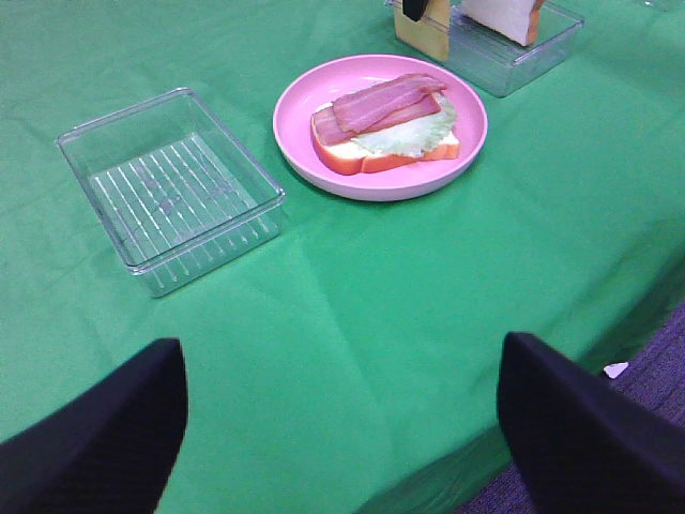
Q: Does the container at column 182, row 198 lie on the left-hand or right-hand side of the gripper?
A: Left.
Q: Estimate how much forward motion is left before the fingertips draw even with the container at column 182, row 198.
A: Approximately 37.6 cm.
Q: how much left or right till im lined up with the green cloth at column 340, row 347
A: 0.4 cm to the right.
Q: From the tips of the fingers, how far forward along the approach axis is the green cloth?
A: Approximately 23.7 cm.
